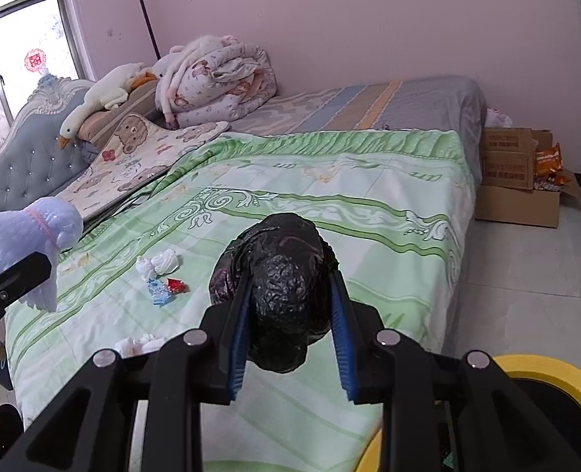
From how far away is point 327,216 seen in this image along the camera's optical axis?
51.6 centimetres

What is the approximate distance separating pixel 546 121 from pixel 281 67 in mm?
1570

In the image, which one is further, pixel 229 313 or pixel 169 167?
pixel 169 167

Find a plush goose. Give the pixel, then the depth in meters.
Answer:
(103, 94), 1.499 meters

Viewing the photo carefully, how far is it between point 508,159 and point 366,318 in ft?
4.267

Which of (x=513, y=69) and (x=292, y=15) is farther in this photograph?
(x=292, y=15)

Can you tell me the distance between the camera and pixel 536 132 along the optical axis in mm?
1044

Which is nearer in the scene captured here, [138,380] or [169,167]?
[138,380]

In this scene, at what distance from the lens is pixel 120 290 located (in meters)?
0.509

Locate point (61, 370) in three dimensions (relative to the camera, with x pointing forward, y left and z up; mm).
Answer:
(346, 360, -228)

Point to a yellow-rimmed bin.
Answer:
(553, 371)

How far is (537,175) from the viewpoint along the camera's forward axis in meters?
0.977

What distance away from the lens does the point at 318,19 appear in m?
1.353

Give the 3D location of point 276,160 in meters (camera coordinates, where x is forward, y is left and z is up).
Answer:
(0.831, 0.038, 0.212)

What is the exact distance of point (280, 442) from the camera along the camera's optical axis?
24.2 centimetres

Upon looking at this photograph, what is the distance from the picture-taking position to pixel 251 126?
131.0cm

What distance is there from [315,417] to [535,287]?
3.260ft

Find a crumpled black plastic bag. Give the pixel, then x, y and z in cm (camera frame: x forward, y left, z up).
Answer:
(281,277), at (10.7, 0.3, -1.5)

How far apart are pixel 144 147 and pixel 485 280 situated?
5.637ft

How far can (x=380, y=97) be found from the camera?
3.789ft
